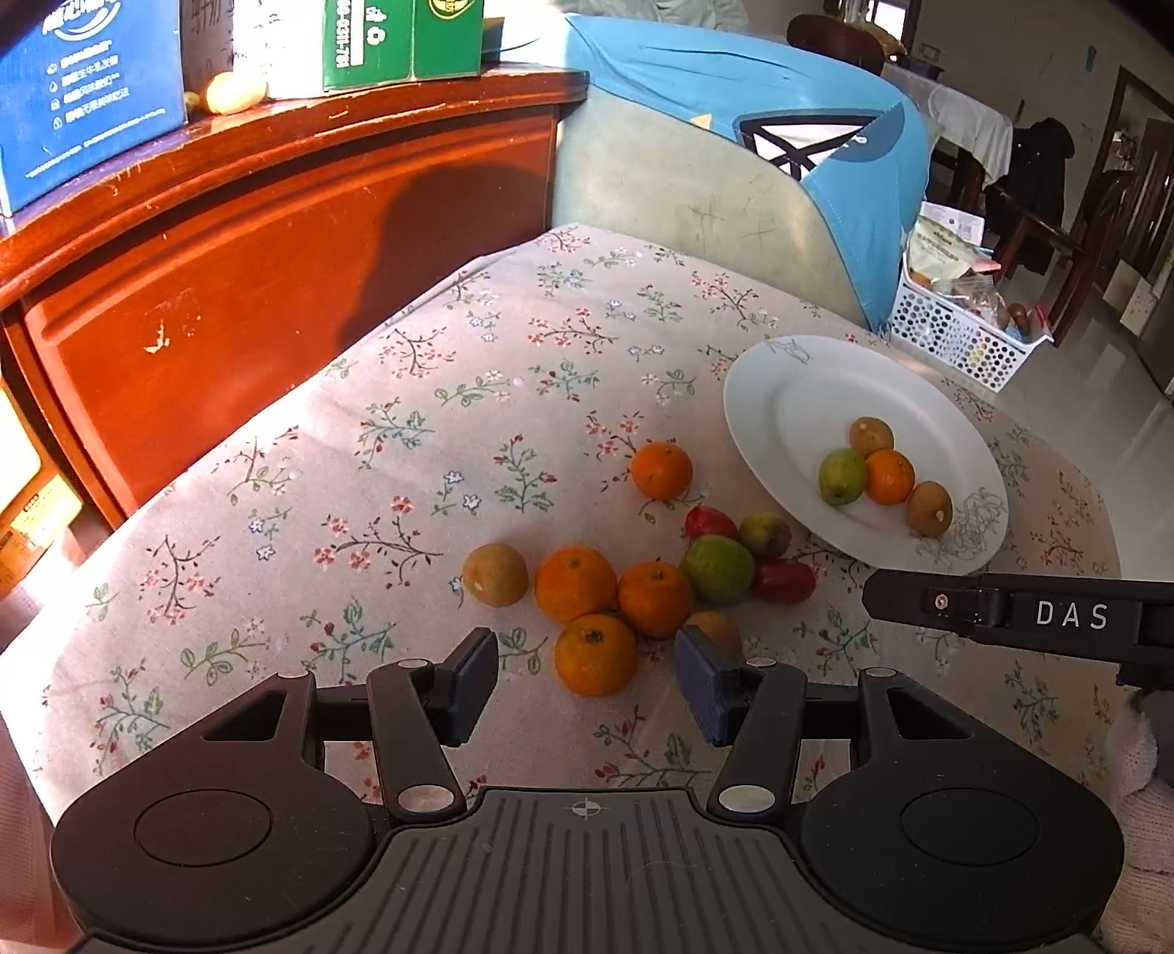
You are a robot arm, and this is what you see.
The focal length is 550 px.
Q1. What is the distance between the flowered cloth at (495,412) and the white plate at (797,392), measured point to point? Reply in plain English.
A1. The actual distance between the flowered cloth at (495,412) and the white plate at (797,392) is close to 19 centimetres.

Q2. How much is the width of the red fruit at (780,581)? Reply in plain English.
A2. The width of the red fruit at (780,581) is 2 centimetres.

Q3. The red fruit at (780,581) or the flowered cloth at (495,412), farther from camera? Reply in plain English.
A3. Between the flowered cloth at (495,412) and the red fruit at (780,581), the one that lies farther from the camera is the flowered cloth.

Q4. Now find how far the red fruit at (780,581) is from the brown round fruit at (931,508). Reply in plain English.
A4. As the crow flies, the brown round fruit at (931,508) to the red fruit at (780,581) is 11 centimetres.

